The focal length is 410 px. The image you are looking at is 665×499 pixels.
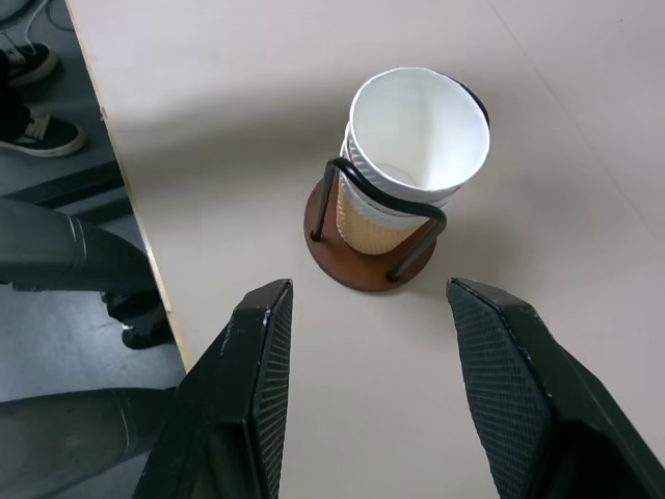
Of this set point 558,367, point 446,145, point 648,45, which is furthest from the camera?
point 648,45

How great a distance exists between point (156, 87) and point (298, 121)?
0.415 ft

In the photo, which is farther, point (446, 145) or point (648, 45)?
point (648, 45)

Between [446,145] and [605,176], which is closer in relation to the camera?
[446,145]

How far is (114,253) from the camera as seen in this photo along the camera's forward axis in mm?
544

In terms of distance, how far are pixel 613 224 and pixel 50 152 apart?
1220 millimetres

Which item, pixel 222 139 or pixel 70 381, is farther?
pixel 70 381

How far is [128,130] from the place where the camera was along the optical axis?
0.34 m

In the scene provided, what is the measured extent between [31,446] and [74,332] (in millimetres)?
654

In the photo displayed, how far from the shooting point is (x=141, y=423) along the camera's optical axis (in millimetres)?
486

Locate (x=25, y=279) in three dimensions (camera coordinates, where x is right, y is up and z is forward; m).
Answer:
(-0.324, -0.032, 0.436)

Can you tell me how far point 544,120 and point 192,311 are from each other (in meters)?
0.36

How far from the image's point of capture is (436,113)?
23.7cm

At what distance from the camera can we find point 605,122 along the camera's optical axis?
399 mm

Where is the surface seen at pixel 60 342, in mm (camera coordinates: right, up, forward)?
(-622, -218, 948)

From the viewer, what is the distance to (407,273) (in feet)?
1.01

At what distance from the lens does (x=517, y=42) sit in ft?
1.37

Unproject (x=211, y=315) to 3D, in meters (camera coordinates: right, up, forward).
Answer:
(-0.084, -0.048, 0.297)

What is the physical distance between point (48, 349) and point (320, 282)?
92.0cm

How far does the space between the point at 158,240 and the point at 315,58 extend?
22.0cm

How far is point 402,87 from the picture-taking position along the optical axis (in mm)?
228

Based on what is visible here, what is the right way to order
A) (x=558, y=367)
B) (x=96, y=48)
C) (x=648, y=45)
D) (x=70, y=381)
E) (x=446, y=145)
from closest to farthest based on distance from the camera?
(x=558, y=367) < (x=446, y=145) < (x=96, y=48) < (x=648, y=45) < (x=70, y=381)

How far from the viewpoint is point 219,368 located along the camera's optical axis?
0.217ft
